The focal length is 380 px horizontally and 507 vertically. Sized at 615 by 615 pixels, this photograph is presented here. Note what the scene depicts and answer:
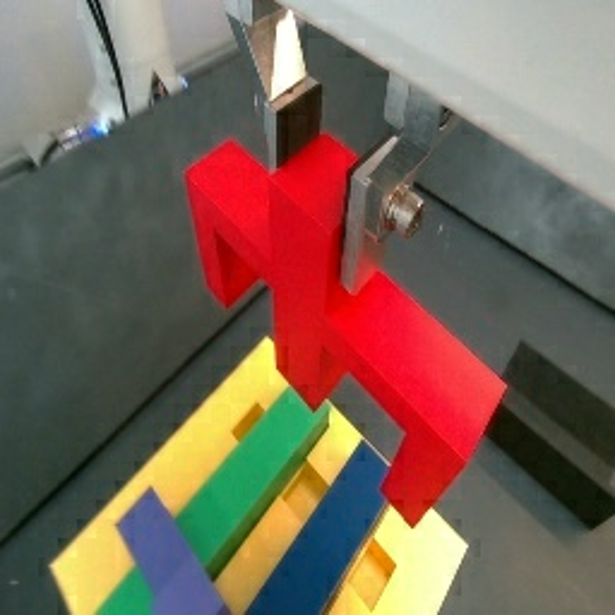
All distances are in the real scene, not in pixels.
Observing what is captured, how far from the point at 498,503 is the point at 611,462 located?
122mm

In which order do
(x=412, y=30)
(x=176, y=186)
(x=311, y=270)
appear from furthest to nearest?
(x=176, y=186) > (x=311, y=270) > (x=412, y=30)

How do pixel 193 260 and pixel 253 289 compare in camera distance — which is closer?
pixel 193 260

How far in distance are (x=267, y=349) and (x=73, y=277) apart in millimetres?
203

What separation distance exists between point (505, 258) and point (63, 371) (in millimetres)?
561

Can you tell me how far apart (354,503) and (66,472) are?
0.285 metres

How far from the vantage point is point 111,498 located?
0.365m

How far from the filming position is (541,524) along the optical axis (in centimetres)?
35.3

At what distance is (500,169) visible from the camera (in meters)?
0.547

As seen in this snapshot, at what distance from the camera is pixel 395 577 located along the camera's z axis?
283 millimetres

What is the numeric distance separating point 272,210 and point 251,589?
23.1 centimetres

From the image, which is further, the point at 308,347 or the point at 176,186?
the point at 176,186

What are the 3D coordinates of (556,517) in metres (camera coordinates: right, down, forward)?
(0.245, 0.149, 0.356)

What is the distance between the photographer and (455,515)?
358 mm

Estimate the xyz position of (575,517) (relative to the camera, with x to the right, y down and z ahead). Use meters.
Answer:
(0.263, 0.149, 0.356)

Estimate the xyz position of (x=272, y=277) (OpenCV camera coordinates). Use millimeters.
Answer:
(-12, -11, 166)

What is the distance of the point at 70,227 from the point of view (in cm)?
37.4

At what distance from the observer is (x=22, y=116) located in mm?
768

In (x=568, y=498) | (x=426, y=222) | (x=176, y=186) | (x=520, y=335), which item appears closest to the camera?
(x=568, y=498)

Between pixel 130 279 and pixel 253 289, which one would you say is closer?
pixel 130 279

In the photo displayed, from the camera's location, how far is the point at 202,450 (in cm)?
33.4

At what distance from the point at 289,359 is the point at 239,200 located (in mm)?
64

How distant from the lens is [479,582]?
329mm
